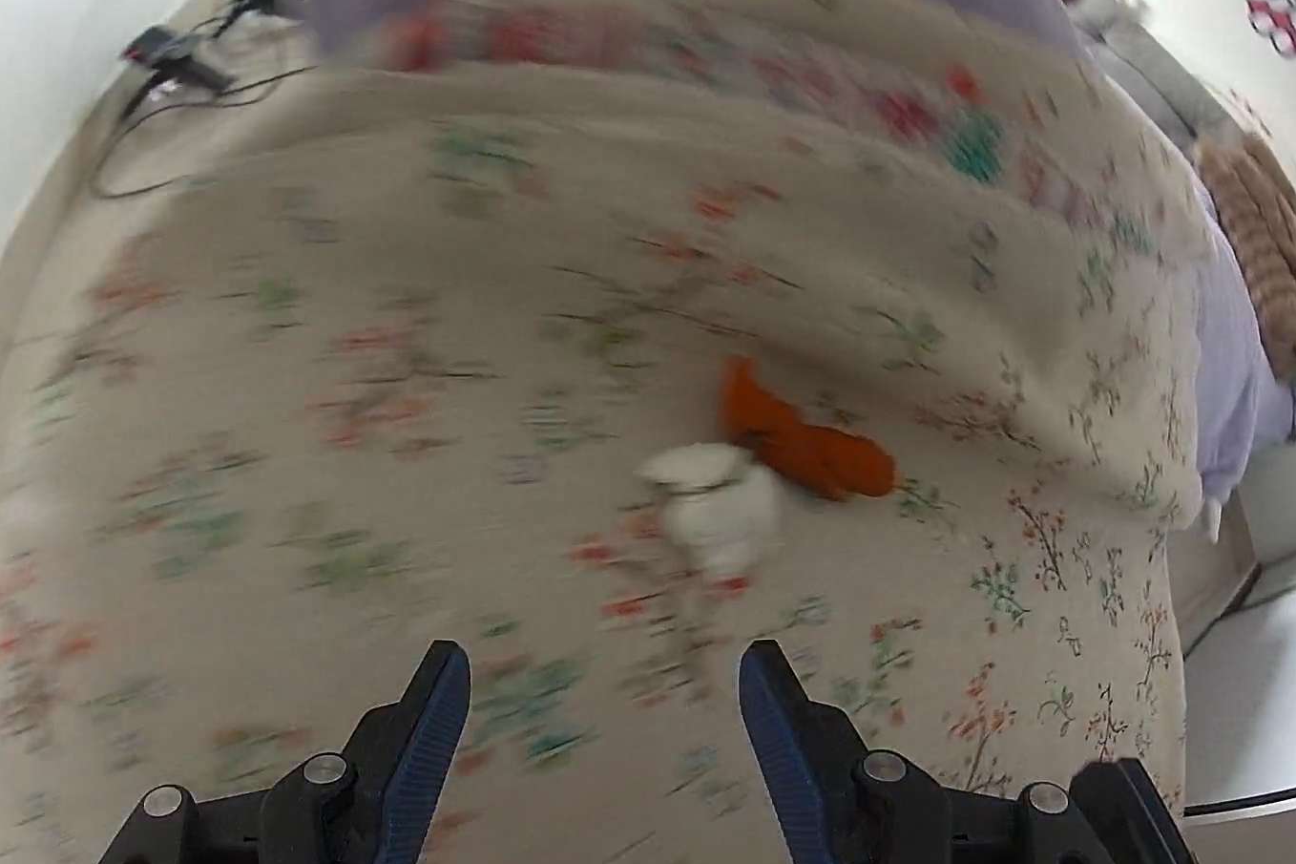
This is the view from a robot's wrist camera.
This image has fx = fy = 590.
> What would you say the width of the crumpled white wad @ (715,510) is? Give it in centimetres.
~4.2 cm
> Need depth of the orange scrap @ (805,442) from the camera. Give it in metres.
~0.188 m
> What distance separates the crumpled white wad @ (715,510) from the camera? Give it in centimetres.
~17.9 cm
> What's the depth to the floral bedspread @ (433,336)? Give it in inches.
~7.2 in
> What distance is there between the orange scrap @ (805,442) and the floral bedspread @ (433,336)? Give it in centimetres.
~12.8 cm
